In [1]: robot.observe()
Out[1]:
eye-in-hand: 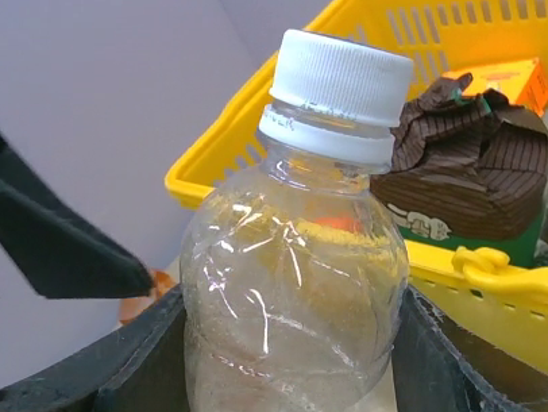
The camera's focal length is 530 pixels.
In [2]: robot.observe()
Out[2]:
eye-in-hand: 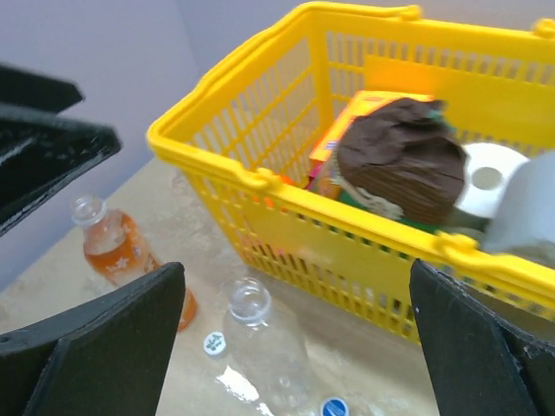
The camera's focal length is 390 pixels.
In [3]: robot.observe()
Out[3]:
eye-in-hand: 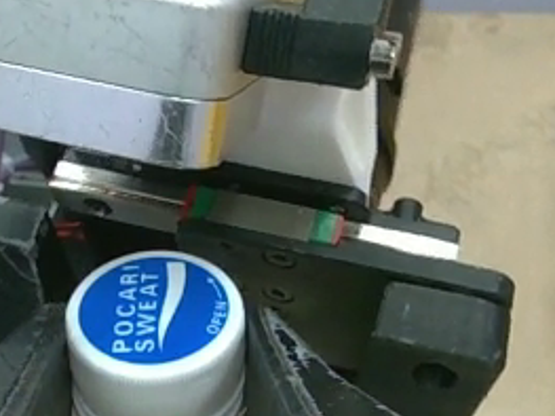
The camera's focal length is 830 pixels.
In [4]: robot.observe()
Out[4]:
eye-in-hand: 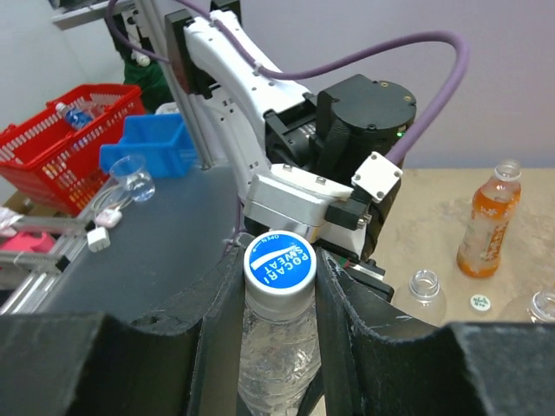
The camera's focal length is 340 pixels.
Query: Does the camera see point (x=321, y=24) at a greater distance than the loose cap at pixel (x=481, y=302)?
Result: yes
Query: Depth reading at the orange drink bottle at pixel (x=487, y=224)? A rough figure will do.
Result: The orange drink bottle at pixel (x=487, y=224) sits about 0.48m away.
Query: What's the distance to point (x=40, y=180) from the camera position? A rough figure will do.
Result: The camera is 0.93m from point (x=40, y=180).
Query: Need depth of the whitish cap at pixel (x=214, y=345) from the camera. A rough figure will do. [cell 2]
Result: That's 0.47m.
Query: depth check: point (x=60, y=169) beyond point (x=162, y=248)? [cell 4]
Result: yes
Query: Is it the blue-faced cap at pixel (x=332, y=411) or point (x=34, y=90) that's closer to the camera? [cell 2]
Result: The closer one is point (x=34, y=90).
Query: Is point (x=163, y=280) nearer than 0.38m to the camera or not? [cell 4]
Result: no
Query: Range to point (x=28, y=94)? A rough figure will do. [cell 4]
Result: 2.07m or so.
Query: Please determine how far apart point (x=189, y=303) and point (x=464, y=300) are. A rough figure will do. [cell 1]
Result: 0.22m
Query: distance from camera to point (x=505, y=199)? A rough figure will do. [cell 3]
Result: Its depth is about 0.62m.
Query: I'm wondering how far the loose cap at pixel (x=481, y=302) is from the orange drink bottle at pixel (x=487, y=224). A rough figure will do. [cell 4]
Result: approx 0.14m
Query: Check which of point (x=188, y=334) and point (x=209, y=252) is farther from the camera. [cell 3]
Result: Point (x=209, y=252) lies farther out.
